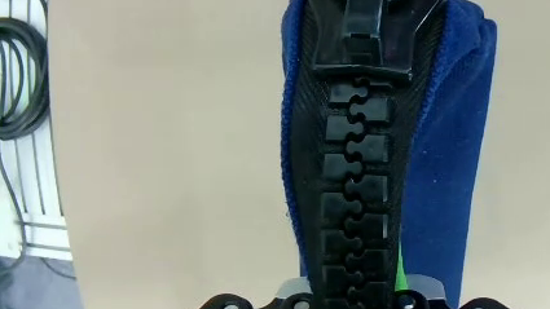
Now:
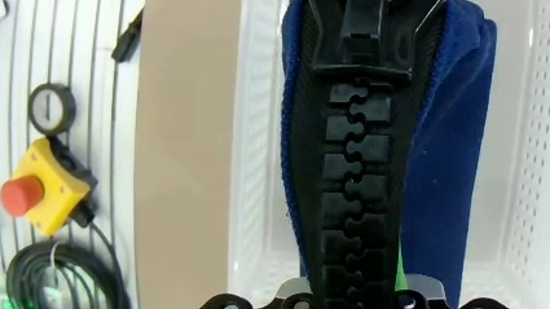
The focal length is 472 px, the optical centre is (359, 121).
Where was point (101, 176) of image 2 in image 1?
out of view
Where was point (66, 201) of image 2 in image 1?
out of view
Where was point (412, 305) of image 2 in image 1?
on the gripper
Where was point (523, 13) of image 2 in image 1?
out of view
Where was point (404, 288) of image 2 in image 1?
on the gripper
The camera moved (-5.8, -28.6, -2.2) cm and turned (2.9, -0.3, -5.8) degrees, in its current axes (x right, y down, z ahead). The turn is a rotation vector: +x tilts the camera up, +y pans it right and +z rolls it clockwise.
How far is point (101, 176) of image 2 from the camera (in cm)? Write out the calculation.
In image 1: out of view, so can't triangulate
Depth ~ 47.6 cm
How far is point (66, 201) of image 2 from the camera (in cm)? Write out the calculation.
In image 1: out of view, so can't triangulate
Depth ~ 41.8 cm
